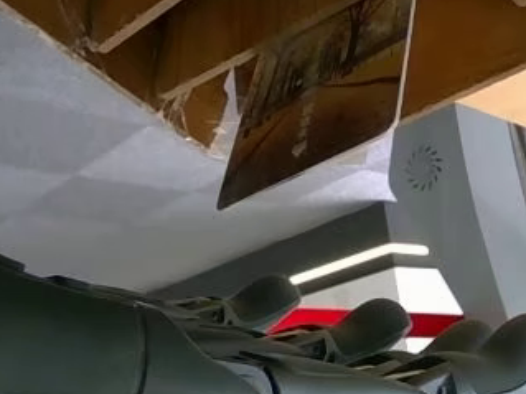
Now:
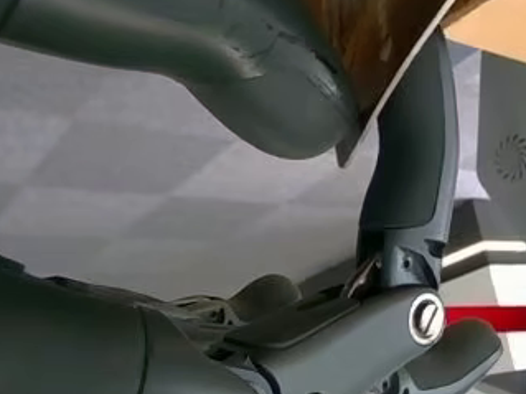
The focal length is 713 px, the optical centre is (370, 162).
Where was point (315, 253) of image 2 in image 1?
[224, 244]
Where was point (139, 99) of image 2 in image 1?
[52, 77]
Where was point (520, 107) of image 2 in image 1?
[435, 125]
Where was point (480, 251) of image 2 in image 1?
[387, 253]
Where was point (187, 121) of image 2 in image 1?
[101, 103]
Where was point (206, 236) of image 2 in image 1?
[112, 220]
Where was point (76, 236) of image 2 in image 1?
out of view
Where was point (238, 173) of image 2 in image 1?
[150, 160]
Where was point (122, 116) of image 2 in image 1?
[33, 92]
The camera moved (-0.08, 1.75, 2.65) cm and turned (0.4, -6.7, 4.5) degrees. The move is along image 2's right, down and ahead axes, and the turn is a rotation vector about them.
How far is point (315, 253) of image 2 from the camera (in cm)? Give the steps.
In image 1: (224, 244)
Lens distortion: small
With the camera's turn undone = (224, 244) rotated by (-0.4, 6.7, -4.5) degrees = (316, 255)
Parallax in y = 255 - 253 = 2 px, too small to triangulate
Depth ≈ 371.3 cm
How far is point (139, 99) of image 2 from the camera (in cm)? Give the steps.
In image 1: (52, 77)
Lens distortion: small
With the camera's turn undone = (52, 77) rotated by (-0.4, 6.7, -4.5) degrees = (142, 107)
Parallax in y = 107 - 99 = 8 px, too small to triangulate
Depth ≈ 200.2 cm
